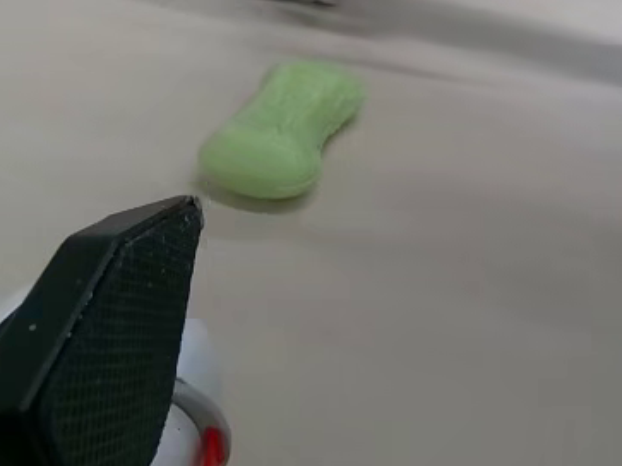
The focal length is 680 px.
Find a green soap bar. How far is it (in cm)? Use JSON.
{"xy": [263, 155], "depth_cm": 25.3}
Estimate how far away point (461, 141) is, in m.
0.32
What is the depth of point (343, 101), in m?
0.30
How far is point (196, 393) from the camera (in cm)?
15.3
